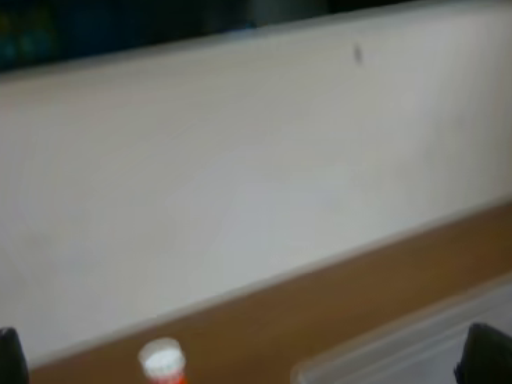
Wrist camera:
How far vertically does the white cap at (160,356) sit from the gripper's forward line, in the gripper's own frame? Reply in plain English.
The end-effector-frame vertical offset from the gripper line to the white cap at (160,356) comes out to 22.7 cm down.
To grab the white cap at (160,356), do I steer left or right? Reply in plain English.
Aligning the TCP with the white cap at (160,356) requires a shift to the left.
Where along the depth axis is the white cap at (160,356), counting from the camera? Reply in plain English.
The distance from the camera to the white cap at (160,356) is 38.7 cm.
